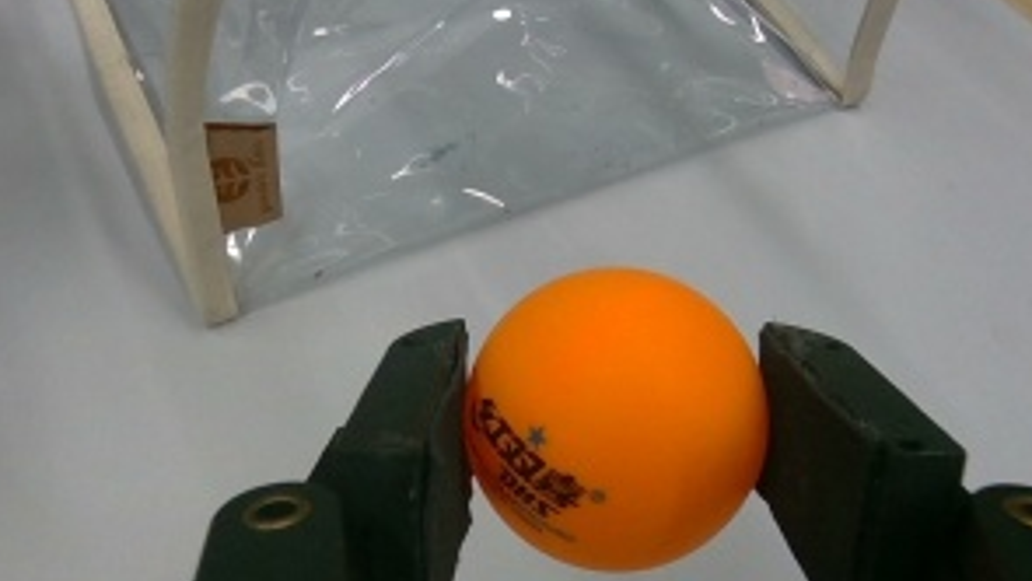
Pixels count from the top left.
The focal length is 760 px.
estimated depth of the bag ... 0.278 m
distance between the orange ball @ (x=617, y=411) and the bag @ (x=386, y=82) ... 0.238 m
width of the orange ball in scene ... 0.032 m
